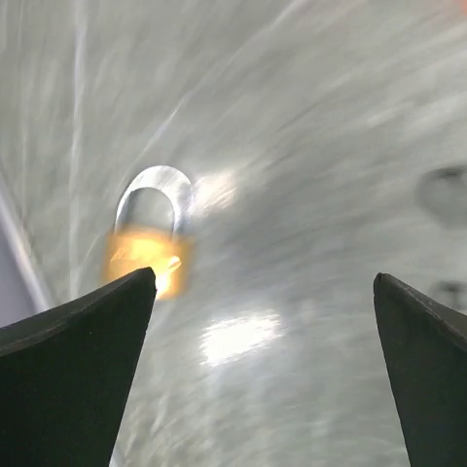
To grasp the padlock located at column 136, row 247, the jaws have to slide left.
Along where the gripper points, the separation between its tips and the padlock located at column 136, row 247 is 111 millimetres.
